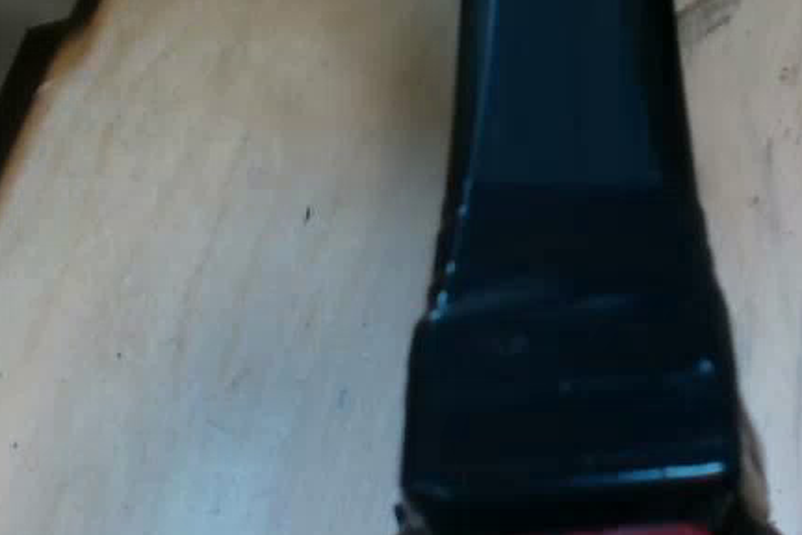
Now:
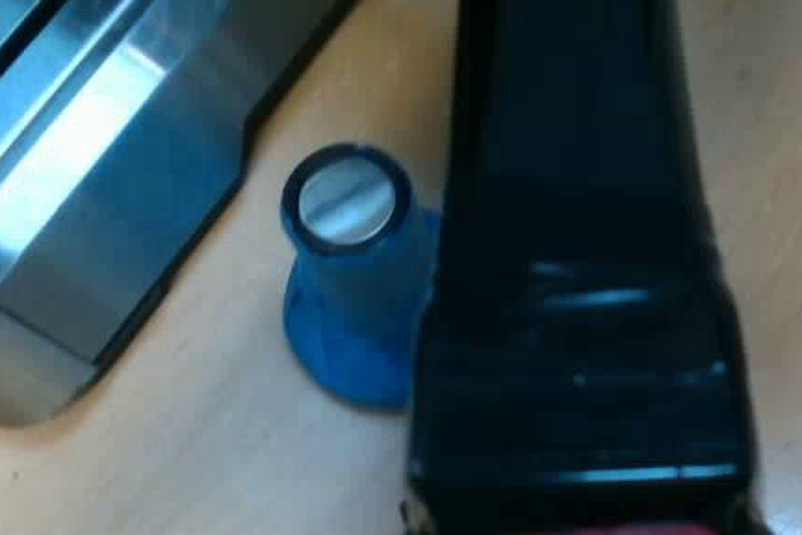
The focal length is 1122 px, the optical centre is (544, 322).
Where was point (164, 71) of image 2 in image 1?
out of view
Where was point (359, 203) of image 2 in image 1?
out of view
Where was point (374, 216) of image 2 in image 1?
out of view
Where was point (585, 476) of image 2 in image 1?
moved
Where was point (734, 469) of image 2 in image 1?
on the gripper
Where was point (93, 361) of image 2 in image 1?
out of view
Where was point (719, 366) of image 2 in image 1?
on the gripper
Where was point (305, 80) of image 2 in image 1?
out of view
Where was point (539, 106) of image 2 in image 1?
moved
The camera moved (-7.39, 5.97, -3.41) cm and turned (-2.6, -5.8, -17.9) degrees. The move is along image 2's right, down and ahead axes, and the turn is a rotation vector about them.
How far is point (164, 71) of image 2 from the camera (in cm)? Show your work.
Same point in image 1: out of view, so can't triangulate
Estimated depth: about 23.9 cm
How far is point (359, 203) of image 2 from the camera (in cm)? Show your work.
Same point in image 1: out of view, so can't triangulate
Estimated depth: about 21.1 cm
